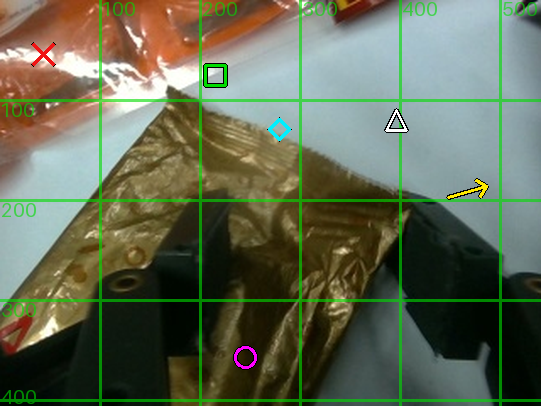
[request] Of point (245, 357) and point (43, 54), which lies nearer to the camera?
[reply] Point (245, 357).
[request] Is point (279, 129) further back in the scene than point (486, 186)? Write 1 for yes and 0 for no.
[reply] 1
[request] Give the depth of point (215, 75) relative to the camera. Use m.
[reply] 0.149 meters.
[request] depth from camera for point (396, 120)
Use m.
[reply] 0.126 meters.
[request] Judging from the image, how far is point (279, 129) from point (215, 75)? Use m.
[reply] 0.039 meters.
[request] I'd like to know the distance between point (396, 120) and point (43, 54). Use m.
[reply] 0.137 meters.
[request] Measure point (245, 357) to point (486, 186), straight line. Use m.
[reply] 0.088 meters.
